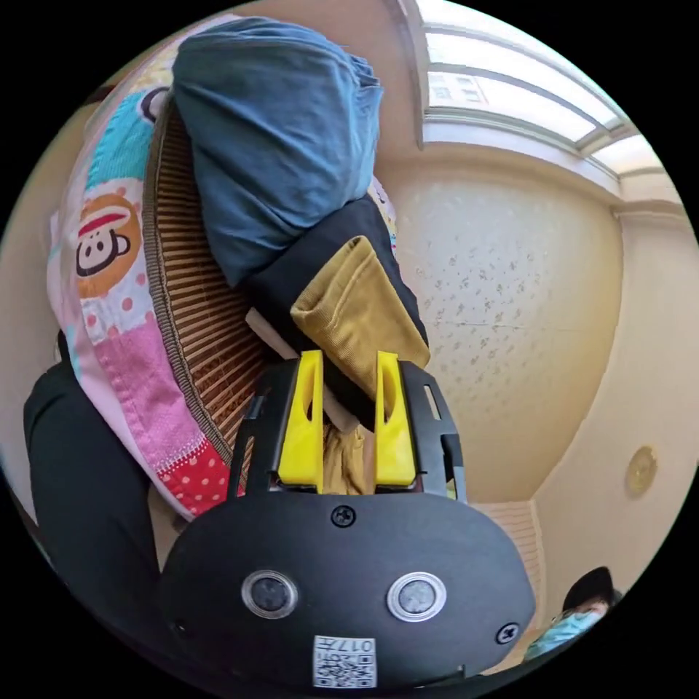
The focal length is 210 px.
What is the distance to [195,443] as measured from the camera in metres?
0.190

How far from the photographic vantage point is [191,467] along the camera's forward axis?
182mm
